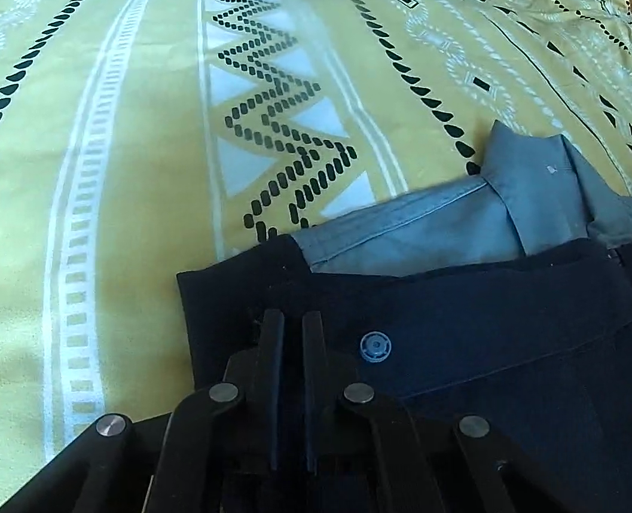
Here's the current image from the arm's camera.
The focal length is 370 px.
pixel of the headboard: no headboard visible
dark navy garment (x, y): column 509, row 339
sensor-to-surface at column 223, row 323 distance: 130 millimetres
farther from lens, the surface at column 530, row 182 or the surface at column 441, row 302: the surface at column 530, row 182
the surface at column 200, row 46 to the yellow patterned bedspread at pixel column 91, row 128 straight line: 118 millimetres
